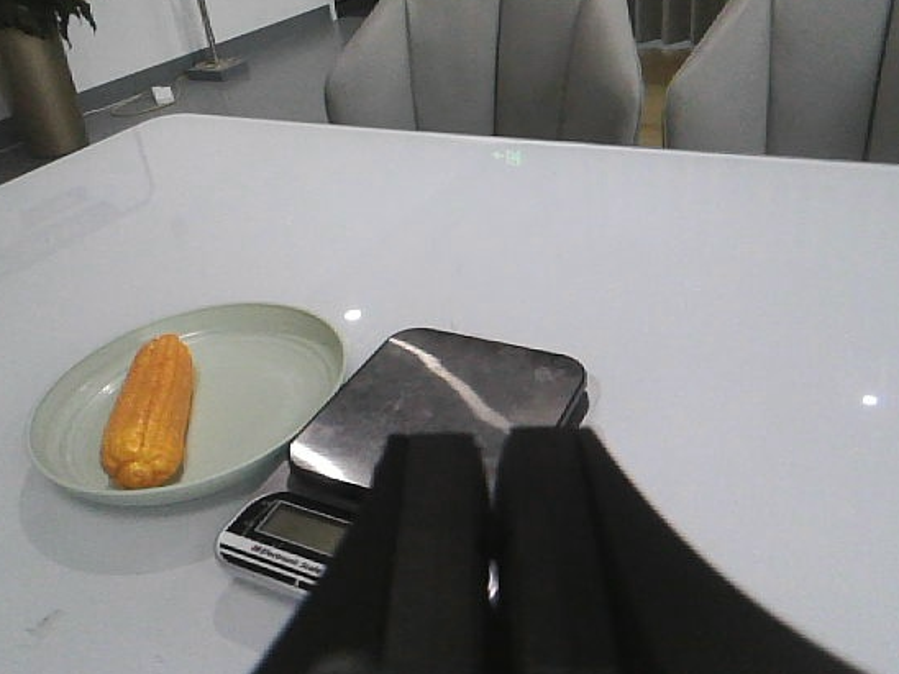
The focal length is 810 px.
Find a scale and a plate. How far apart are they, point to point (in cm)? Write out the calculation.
Scale: pixel (428, 381), depth ≈ 48.7 cm
Plate: pixel (268, 359), depth ≈ 57.4 cm
Difference in the image plane ≈ 11.9 cm
Depth difference = 57.4 − 48.7 = 8.7 cm
Straight-line distance = √(difference in the image plane² + depth difference²) = √(11.9² + 8.7²) = 14.7 cm
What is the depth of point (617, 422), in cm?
49.9
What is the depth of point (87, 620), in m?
0.41
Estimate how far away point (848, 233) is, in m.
0.69
